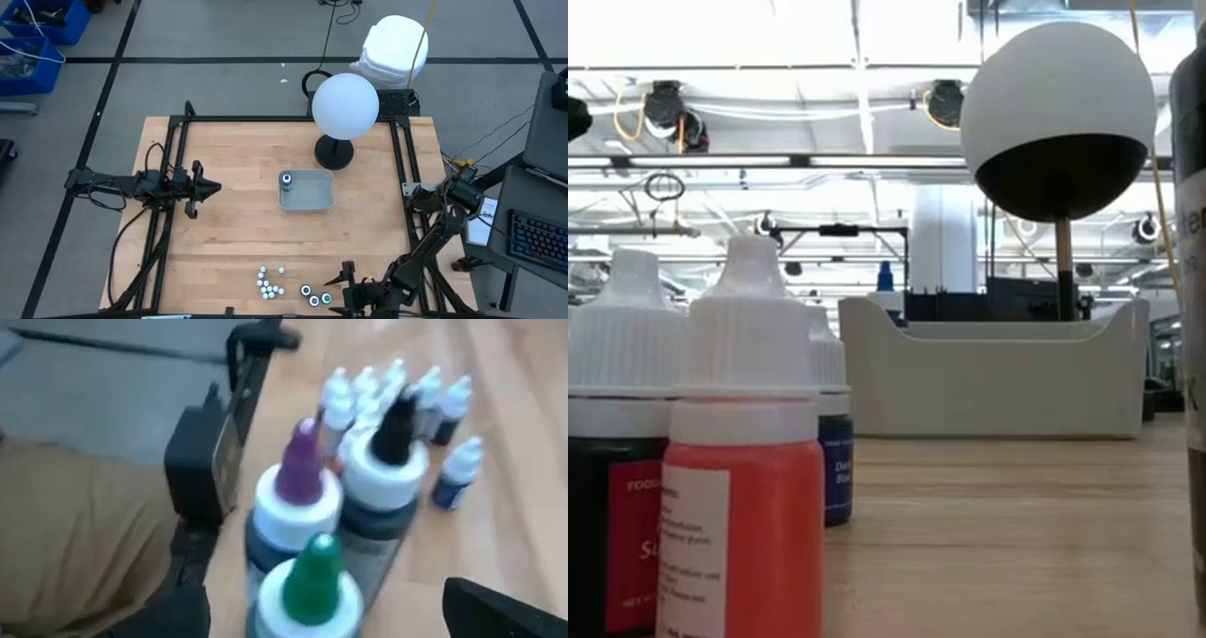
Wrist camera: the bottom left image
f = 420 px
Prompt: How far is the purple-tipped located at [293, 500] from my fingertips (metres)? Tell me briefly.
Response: The gap from the gripper tips to the purple-tipped located at [293, 500] is around 0.030 m.

